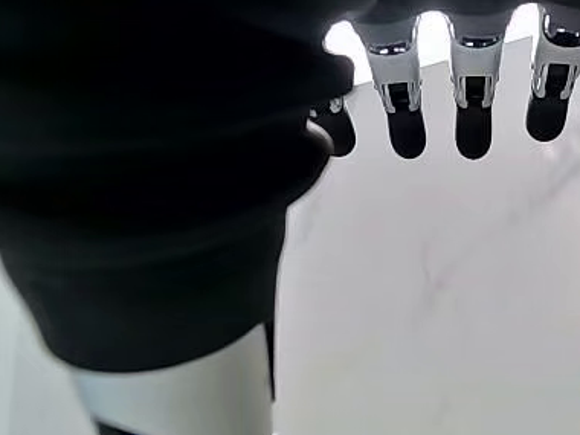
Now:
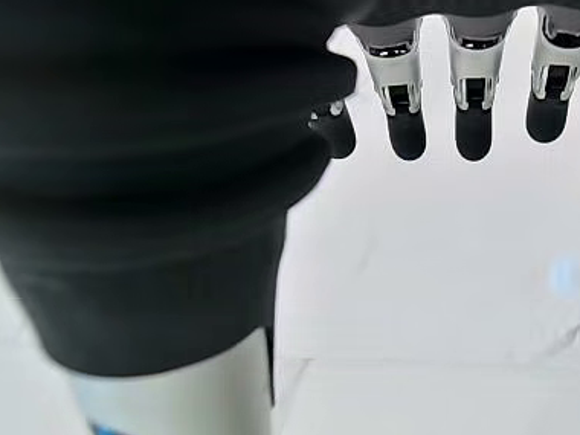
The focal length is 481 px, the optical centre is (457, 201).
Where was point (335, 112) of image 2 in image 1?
on the gripper
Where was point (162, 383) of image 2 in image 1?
on the gripper
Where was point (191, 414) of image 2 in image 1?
on the gripper
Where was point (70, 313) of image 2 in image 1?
on the gripper
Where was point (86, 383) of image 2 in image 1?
on the gripper
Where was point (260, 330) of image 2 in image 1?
on the gripper
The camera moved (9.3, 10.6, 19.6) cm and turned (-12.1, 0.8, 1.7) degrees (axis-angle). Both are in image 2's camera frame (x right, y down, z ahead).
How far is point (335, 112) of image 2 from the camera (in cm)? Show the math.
Match in image 1: it moves with the camera, so can't triangulate
Depth by eye: about 16.5 cm
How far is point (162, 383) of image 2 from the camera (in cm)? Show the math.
Match in image 1: it moves with the camera, so can't triangulate
Depth by eye: about 6.3 cm
